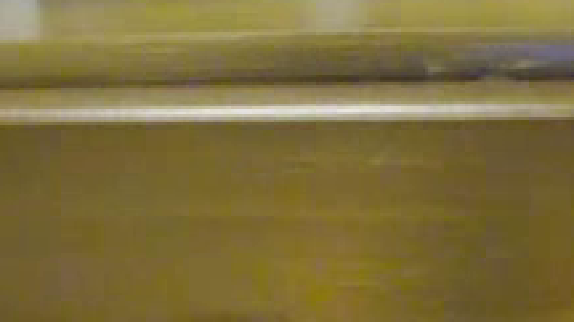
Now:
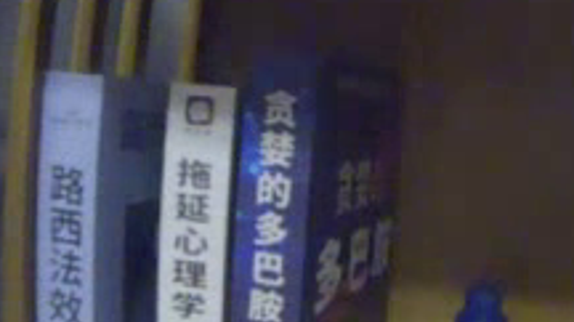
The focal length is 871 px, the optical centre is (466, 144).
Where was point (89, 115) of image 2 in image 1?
out of view
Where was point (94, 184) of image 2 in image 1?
out of view
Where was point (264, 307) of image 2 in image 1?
out of view
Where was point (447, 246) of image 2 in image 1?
out of view
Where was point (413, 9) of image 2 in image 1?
out of view
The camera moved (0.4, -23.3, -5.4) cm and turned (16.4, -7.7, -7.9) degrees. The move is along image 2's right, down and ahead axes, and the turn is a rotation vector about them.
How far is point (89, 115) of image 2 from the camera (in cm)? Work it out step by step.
Match in image 1: out of view, so can't triangulate
Depth by eye ≈ 38.8 cm
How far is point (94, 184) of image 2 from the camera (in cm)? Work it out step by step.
Match in image 1: out of view, so can't triangulate
Depth by eye ≈ 38.7 cm
